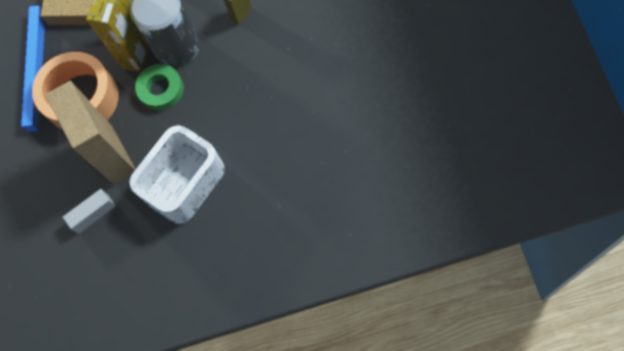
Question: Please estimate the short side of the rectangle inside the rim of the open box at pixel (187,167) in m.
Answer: 0.060 m

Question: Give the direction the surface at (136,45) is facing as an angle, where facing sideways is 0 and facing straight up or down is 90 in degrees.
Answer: 0 deg

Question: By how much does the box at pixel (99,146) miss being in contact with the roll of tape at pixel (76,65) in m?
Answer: 0.008 m

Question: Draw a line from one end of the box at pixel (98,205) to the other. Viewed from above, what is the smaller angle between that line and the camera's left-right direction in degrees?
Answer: 38 deg

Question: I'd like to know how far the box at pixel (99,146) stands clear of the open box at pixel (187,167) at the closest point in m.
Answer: 0.025 m

